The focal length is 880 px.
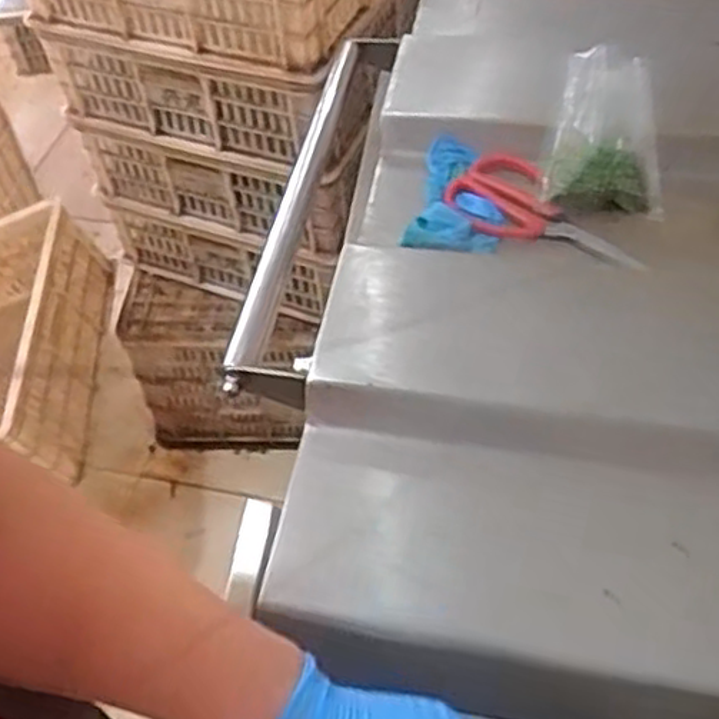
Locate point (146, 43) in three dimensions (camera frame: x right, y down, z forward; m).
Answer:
(-0.285, -0.421, 1.129)

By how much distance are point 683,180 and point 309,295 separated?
76.8cm

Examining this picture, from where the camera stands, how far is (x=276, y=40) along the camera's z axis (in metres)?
1.04

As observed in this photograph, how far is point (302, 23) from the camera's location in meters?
1.00

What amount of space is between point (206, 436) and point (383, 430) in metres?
1.19

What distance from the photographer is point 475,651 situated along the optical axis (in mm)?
539

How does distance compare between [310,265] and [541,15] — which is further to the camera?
[310,265]

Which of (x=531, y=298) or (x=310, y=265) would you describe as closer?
(x=531, y=298)

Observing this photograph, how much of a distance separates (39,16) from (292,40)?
41.8 cm

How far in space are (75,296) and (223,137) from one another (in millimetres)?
389

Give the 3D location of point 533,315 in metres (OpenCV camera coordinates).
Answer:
(0.122, -0.032, 0.621)

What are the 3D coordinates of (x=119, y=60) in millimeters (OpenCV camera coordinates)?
(-333, -413, 1173)

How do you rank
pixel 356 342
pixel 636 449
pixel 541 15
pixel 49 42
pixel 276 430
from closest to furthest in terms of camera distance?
1. pixel 636 449
2. pixel 356 342
3. pixel 541 15
4. pixel 49 42
5. pixel 276 430

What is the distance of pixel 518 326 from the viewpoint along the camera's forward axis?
2.017 ft

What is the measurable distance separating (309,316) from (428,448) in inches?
34.68

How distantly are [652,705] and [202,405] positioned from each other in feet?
3.89

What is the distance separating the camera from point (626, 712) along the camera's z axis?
0.55m

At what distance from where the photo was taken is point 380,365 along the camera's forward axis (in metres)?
0.61

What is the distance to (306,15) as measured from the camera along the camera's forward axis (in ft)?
3.25

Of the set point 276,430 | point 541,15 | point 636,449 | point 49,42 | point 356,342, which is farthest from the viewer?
point 276,430

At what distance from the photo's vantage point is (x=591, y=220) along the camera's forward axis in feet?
2.32

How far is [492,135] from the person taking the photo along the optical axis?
0.76 m

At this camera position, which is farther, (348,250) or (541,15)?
(541,15)
